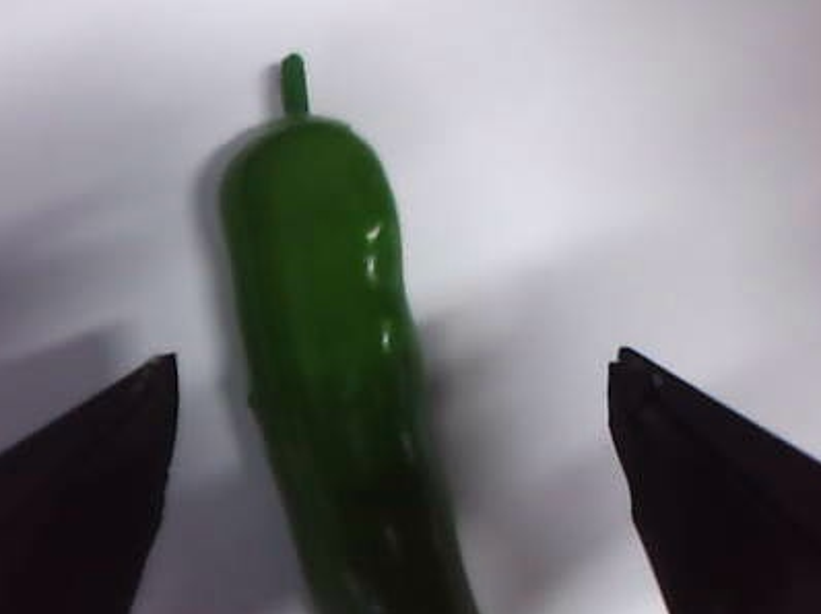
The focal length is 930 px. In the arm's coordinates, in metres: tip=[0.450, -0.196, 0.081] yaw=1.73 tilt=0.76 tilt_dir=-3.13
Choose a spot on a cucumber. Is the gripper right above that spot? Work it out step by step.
Cucumber: at (333, 361)
Where the gripper would land: (370, 420)
Offset right in the image ≈ -0.006 m
Offset up in the image ≈ 0.010 m
Image right, in the arm's axes = (cos(yaw), sin(yaw)) = (cos(1.73), sin(1.73)) = (-0.159, 0.987)
Image up, in the arm's axes = (-sin(yaw), cos(yaw)) = (-0.987, -0.159)
Move = offset right × image right + offset up × image up = -0.006 × (-0.159, 0.987) + 0.010 × (-0.987, -0.159) = (-0.009, -0.008) m
Target = tip + move = (0.450, -0.196) + (-0.009, -0.008) = (0.441, -0.204) m
Distance to move = √((-0.009)² + (-0.008)²) = 0.012 m
Lined up (within 0.02 m)? 0.012 < 0.02, so yes
